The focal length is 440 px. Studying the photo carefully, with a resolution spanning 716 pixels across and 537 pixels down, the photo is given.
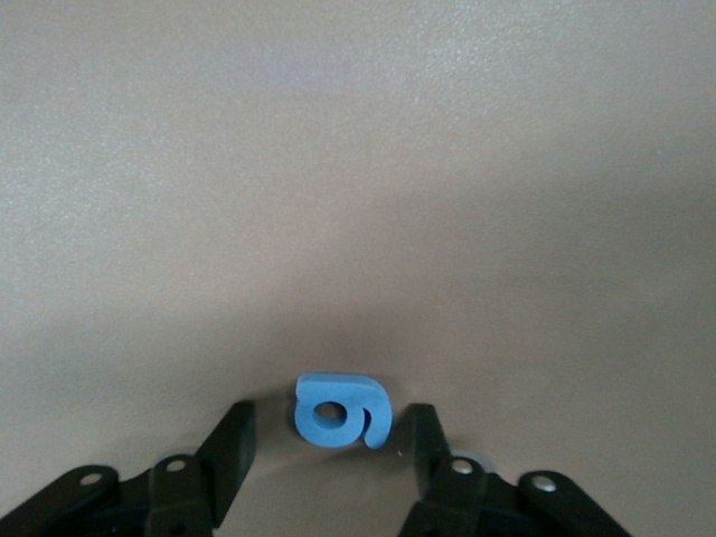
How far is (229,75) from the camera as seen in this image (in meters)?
0.129

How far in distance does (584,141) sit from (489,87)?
0.115 ft

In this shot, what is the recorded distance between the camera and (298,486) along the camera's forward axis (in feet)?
0.505

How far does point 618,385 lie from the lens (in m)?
0.152

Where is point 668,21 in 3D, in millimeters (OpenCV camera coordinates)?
(93, -77, 131)

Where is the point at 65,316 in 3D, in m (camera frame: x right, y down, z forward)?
(-0.097, 0.014, 0.140)

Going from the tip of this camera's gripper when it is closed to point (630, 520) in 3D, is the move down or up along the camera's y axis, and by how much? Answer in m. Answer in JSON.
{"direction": "down", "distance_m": 0.031}

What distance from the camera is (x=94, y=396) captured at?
14.5cm

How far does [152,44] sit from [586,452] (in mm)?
198

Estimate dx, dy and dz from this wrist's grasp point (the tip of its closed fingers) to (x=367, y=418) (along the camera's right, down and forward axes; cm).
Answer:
(1.2, -1.4, -1.9)

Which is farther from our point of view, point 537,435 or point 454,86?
point 537,435

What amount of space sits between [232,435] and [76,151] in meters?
0.100

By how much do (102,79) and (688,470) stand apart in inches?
9.41

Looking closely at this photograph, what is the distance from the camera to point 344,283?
14.2cm

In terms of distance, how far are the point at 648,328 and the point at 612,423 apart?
1.44 inches

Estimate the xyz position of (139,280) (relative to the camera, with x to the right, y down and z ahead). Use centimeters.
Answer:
(-7.2, 0.2, 13.9)

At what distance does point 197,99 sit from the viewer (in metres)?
0.130

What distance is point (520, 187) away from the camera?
13.8cm

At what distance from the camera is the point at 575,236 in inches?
5.58

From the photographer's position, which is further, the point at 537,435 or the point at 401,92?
the point at 537,435

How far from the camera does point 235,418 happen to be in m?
0.145

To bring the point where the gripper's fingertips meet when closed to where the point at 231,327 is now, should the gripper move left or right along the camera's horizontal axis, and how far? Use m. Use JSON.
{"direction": "left", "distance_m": 0.033}

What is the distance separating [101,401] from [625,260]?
18.3 cm

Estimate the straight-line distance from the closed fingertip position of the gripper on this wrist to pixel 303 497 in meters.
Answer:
0.023

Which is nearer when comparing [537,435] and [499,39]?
[499,39]
